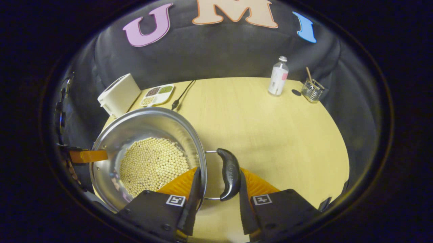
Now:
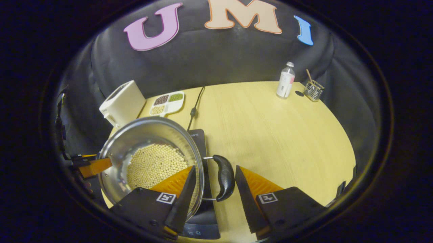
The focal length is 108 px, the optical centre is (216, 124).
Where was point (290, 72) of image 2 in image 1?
[283, 67]
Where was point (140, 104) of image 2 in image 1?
[135, 95]
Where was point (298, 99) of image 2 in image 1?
[294, 98]
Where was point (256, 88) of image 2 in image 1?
[247, 84]
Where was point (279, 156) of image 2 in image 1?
[252, 156]
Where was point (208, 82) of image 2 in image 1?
[198, 76]
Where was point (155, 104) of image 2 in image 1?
[146, 95]
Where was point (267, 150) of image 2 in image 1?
[239, 148]
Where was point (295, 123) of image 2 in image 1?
[282, 123]
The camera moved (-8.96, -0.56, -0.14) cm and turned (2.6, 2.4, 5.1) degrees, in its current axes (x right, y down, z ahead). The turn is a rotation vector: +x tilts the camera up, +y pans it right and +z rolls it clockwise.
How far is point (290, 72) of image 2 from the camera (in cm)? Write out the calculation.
Match in image 1: (283, 67)
Lens distortion: too large to triangulate
Depth ≈ 31.8 cm
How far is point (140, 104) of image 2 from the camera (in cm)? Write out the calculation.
Match in image 1: (135, 95)
Lens distortion: too large to triangulate
Depth ≈ 39.9 cm
